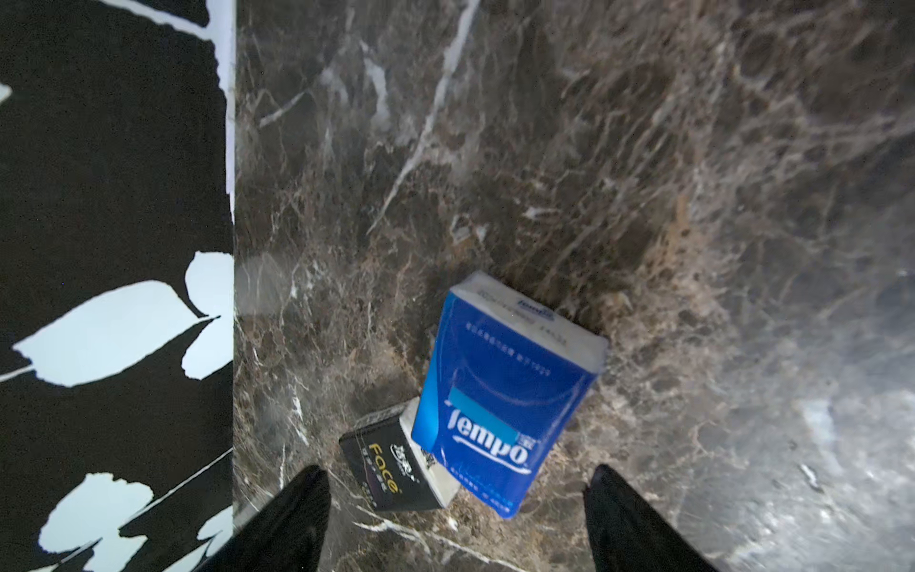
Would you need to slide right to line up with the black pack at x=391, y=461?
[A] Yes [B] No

B

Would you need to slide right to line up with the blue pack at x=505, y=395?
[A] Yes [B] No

A

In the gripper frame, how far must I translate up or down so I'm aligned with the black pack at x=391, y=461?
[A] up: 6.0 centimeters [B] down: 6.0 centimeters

B

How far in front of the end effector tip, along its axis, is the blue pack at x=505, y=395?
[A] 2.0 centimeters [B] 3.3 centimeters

A

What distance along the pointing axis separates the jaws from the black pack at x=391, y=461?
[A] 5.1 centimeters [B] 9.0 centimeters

A

